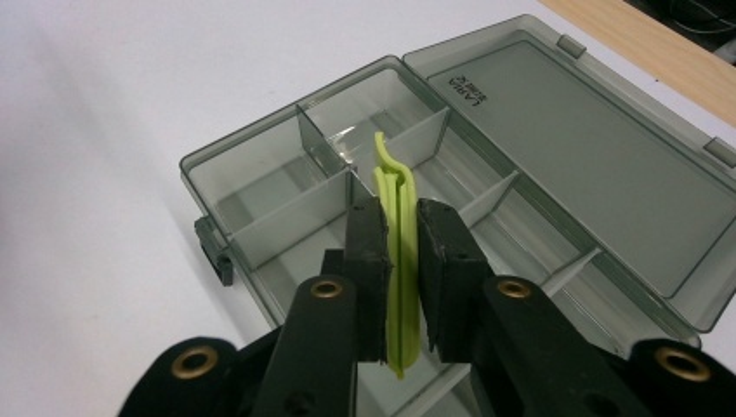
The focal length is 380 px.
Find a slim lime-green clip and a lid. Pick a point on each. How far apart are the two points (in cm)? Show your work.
Slim lime-green clip: pixel (391, 176), depth ~ 9.0 cm
Lid: pixel (622, 162), depth ~ 22.7 cm
Difference across the image ~ 15.1 cm
Depth difference = 22.7 - 9.0 = 13.7 cm
Distance = sqrt(difference across the image**2 + depth difference**2) = sqrt(15.1**2 + 13.7**2) = 20.4 cm
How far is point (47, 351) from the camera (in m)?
0.172
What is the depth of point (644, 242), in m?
0.200
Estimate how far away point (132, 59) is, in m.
0.265
